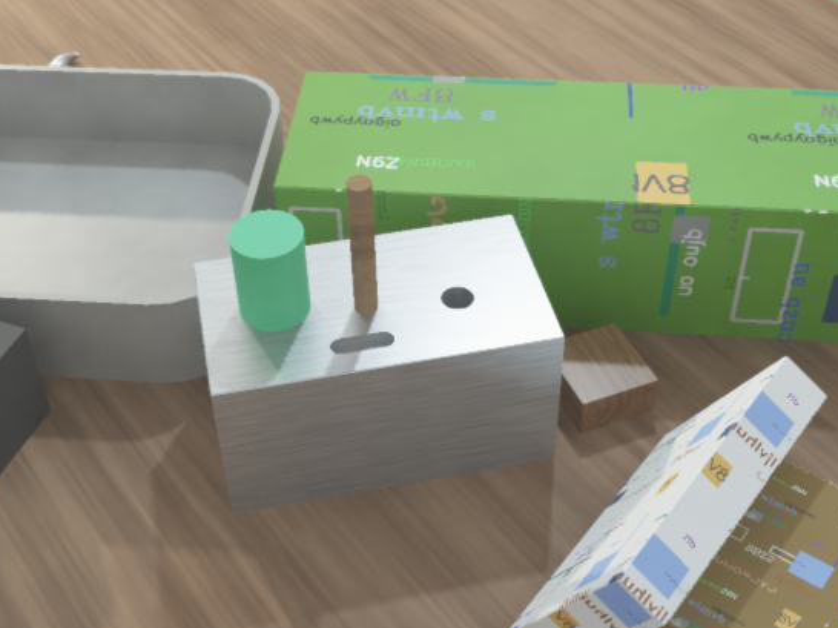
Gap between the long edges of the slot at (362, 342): 0.8 centimetres
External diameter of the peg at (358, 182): 0.9 centimetres
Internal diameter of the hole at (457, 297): 1.3 centimetres
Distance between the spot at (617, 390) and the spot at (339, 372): 12.3 centimetres
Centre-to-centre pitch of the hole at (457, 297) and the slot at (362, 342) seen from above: 4.2 centimetres
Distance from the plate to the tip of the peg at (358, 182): 5.8 centimetres
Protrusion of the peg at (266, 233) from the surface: 3.5 centimetres
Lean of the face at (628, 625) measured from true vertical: 0°
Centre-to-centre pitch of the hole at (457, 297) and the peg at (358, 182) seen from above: 3.4 centimetres
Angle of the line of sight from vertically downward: 46°
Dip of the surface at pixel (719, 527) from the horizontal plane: 30°
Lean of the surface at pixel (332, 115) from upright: 90°
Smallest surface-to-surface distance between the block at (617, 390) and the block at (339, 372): 0.7 centimetres
